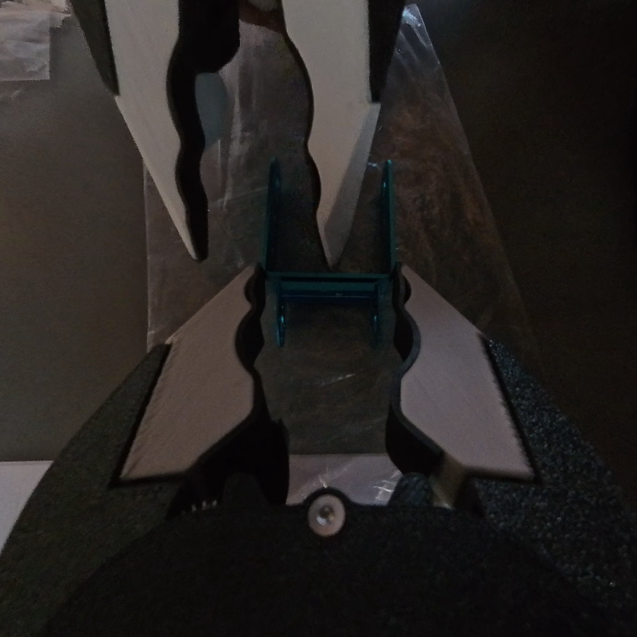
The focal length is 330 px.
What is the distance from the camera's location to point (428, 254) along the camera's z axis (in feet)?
0.534

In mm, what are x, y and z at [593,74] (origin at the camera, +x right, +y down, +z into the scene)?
(164, -146, 183)

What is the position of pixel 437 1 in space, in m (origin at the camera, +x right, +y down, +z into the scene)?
(0.077, -0.205, 0.199)

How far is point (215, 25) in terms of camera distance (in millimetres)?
119

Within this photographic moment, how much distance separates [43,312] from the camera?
16.3 centimetres

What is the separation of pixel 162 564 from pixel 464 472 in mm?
51

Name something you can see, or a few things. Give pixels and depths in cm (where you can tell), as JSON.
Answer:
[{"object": "small blue metal bracket", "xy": [330, 282], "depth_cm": 13.8}, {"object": "clear plastic bag", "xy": [442, 177]}]

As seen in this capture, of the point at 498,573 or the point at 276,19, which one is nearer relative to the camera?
the point at 498,573

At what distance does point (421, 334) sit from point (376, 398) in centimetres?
6.3

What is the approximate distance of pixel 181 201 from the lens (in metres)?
0.128

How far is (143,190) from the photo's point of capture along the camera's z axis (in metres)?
0.176

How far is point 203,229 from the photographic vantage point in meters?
0.145

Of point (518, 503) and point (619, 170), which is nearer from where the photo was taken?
point (518, 503)

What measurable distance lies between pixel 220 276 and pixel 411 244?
0.096 meters

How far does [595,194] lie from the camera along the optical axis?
0.547ft

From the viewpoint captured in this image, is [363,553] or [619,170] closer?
[363,553]

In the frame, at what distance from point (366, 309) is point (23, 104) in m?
0.227

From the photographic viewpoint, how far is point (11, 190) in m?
0.178
